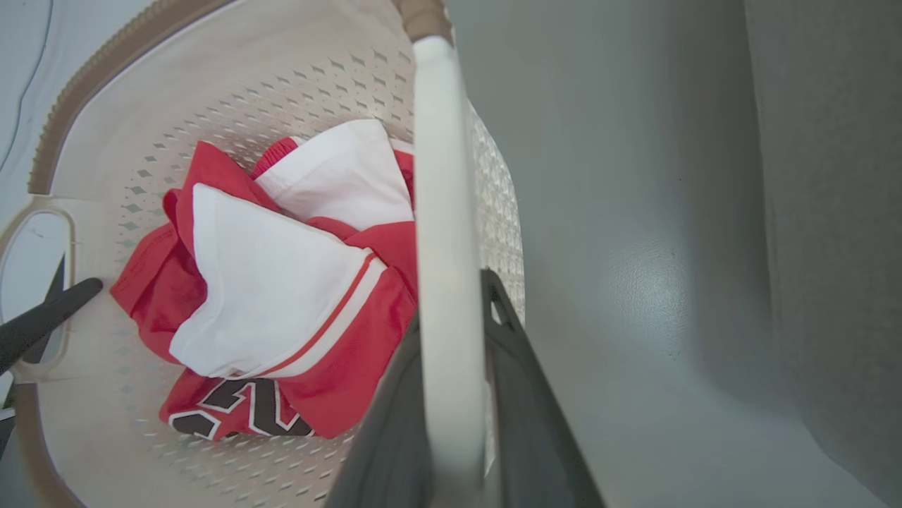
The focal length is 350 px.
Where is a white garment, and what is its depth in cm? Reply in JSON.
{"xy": [336, 180], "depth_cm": 20.2}
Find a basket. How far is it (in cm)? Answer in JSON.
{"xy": [239, 73], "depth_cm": 16.6}
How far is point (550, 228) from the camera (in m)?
0.210
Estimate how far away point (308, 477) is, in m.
0.179
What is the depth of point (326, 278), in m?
0.188
